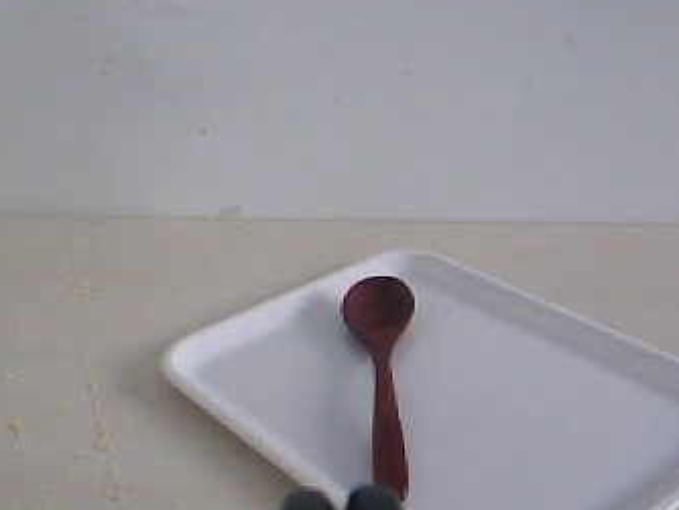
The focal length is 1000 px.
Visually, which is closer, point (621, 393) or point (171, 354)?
point (621, 393)

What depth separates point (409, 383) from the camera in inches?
20.24

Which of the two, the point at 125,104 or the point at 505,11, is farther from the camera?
the point at 125,104

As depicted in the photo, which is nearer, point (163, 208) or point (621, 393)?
point (621, 393)

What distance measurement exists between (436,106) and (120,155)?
22.8cm

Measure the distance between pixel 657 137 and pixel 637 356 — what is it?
189 mm

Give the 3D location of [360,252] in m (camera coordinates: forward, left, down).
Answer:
(0.659, -0.014, -0.001)

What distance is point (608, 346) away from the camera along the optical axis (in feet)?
1.72

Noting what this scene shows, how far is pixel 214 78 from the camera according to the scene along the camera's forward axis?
2.221 ft

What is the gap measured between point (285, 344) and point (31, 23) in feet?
0.98

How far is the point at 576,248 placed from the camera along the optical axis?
25.38 inches

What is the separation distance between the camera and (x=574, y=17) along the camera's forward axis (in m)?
0.62

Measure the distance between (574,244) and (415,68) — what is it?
0.504 feet

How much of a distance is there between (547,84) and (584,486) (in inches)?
11.55

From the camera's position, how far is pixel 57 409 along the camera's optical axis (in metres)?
0.52

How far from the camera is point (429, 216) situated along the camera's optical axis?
0.70 metres

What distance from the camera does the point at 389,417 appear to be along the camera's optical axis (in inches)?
18.72

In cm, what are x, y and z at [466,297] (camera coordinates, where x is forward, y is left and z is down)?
(58.9, -7.5, 2.5)

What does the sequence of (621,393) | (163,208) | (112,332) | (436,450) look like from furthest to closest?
1. (163,208)
2. (112,332)
3. (621,393)
4. (436,450)

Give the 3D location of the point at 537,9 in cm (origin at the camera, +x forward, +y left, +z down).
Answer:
(61.7, -12.1, -14.9)

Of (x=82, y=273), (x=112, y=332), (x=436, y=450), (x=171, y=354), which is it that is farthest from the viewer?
(x=82, y=273)

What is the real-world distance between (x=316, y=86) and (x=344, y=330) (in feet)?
0.61

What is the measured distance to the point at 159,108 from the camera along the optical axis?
69.5cm
